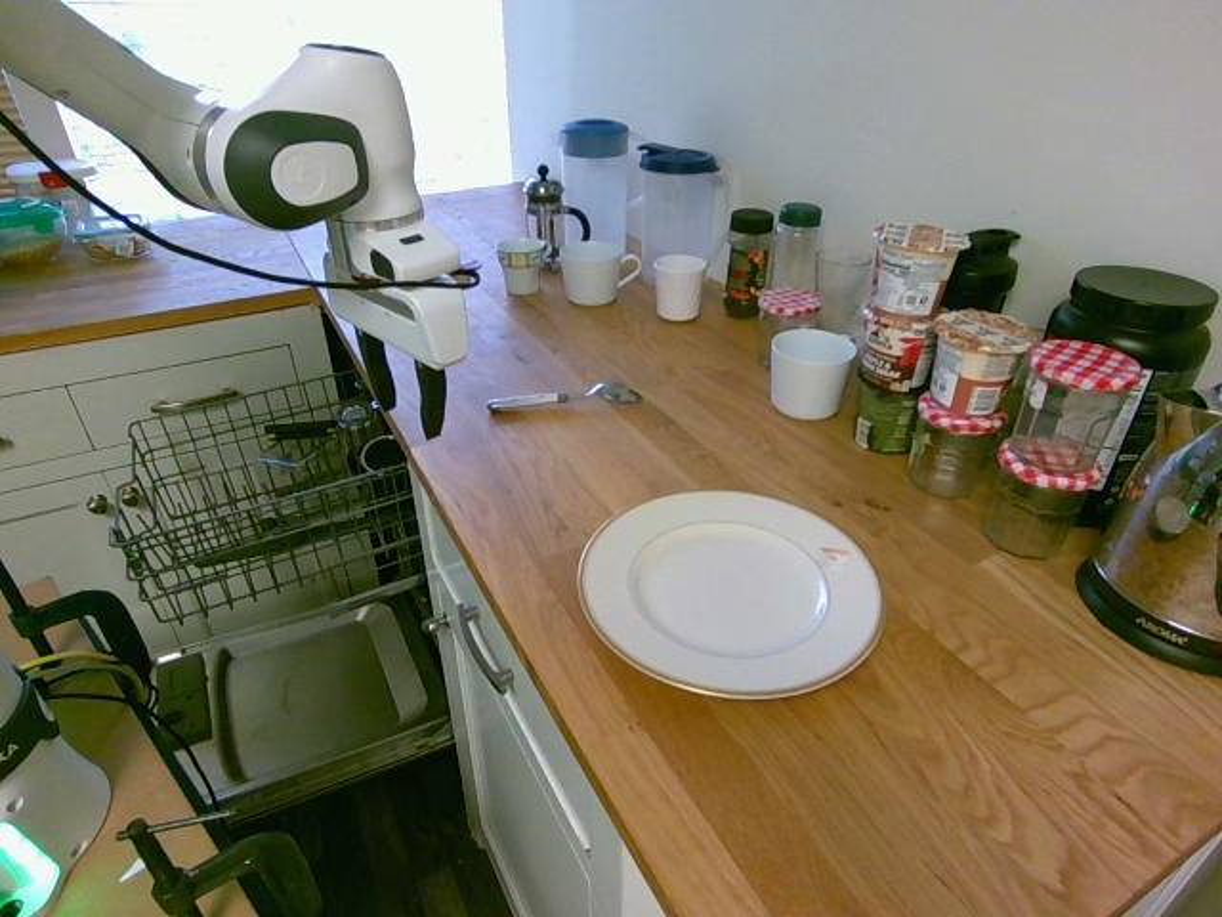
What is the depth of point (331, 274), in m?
0.738
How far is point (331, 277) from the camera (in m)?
0.742
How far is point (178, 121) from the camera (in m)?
0.568
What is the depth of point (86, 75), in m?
0.522
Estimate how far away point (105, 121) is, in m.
0.547
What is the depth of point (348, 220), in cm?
63.6
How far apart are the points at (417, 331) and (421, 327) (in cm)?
1.0
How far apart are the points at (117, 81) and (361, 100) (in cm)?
17.1
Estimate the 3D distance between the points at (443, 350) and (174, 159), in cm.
24.9
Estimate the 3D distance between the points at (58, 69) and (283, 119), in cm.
14.8
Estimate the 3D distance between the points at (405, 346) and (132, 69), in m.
0.284
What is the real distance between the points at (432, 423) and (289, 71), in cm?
32.2
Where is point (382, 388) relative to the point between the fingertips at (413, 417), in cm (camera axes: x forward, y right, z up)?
0.7, -3.5, 3.1
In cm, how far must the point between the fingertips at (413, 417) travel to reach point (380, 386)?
4.9
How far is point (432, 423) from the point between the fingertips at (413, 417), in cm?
5.3
